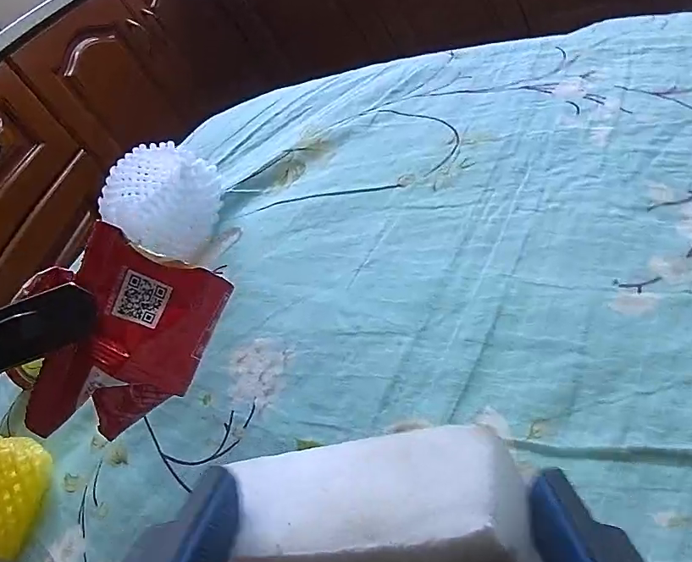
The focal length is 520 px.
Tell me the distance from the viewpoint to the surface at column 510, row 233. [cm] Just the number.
19.8

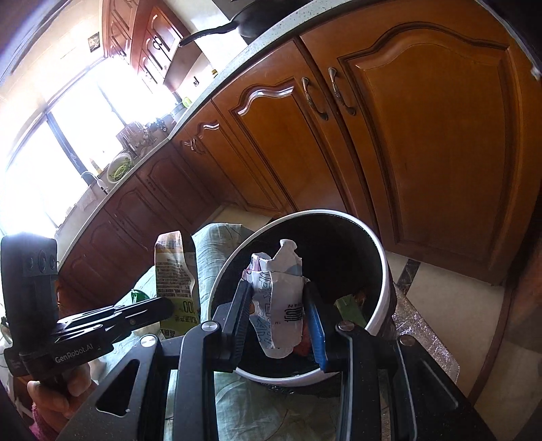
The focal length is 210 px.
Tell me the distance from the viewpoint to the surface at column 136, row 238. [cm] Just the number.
133.5

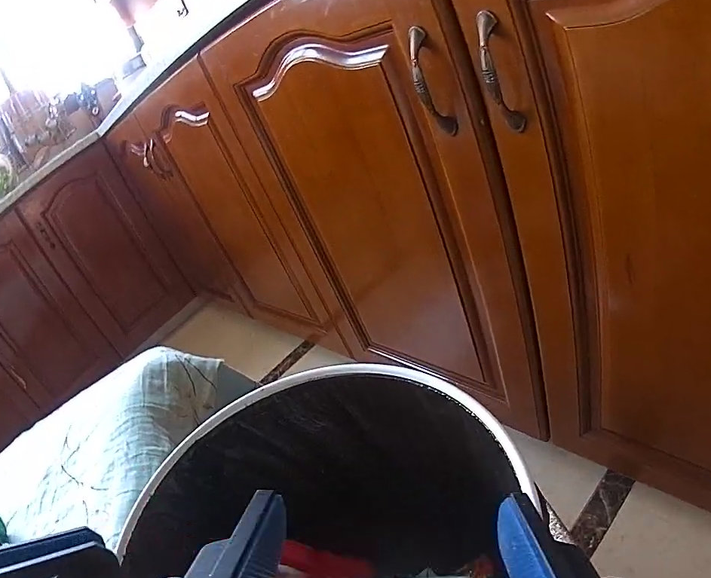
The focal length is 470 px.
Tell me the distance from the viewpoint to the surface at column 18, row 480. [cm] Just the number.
35.0

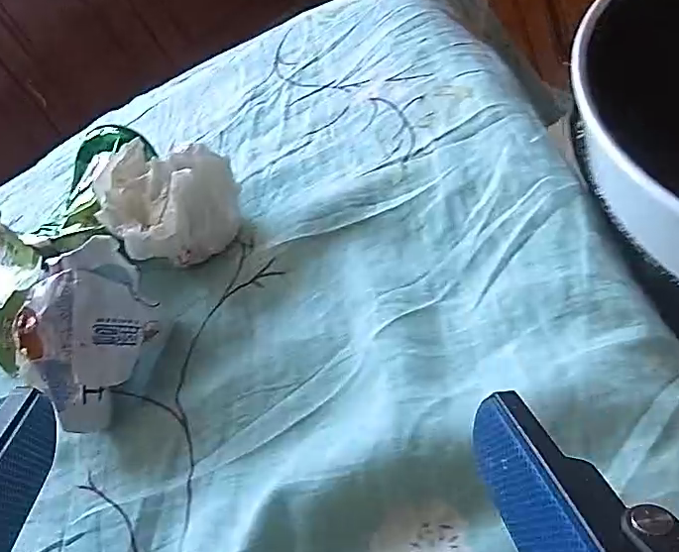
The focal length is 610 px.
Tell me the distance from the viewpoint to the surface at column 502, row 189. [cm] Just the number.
22.3

